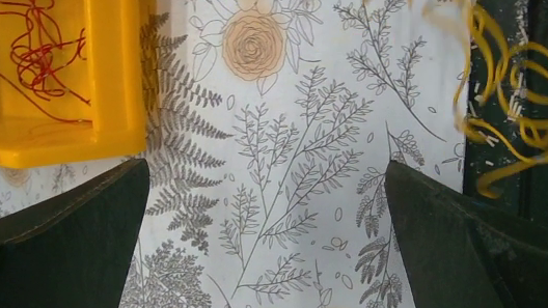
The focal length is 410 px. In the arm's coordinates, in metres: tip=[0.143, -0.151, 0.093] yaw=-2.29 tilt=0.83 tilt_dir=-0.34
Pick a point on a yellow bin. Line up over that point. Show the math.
Yellow bin: at (109, 102)
Where the gripper would land: (325, 138)
Error right in the image ≈ -0.115 m
Error up in the image ≈ 0.019 m
Image right, in the arm's axes = (cos(yaw), sin(yaw)) = (cos(-2.29), sin(-2.29)) = (-0.659, -0.752)
Image up, in the arm's axes = (-sin(yaw), cos(yaw)) = (0.752, -0.659)
Move = error right · image right + error up · image up = -0.115 · (-0.659, -0.752) + 0.019 · (0.752, -0.659) = (0.090, 0.074) m
New position = tip + move = (0.143, -0.151) + (0.090, 0.074) = (0.233, -0.077) m
Distance to move = √(0.090² + 0.074²) = 0.117 m
Lined up before the move (within 0.02 m)? 0.117 ≥ 0.02, so no
